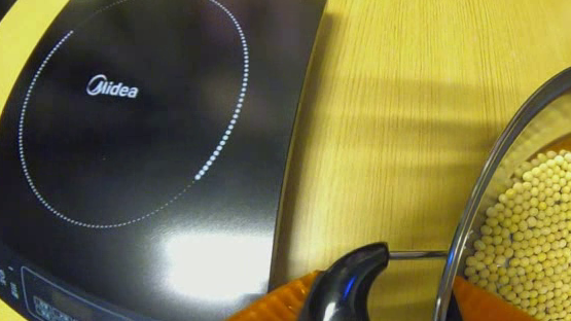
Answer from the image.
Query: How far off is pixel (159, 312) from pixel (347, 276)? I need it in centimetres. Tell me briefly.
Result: The direct distance between pixel (347, 276) and pixel (159, 312) works out to 12.1 centimetres.
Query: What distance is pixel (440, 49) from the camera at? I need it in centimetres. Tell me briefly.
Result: Pixel (440, 49) has a depth from the camera of 25.4 centimetres.
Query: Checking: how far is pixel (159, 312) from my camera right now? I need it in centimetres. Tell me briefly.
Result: The depth of pixel (159, 312) is 16.8 centimetres.
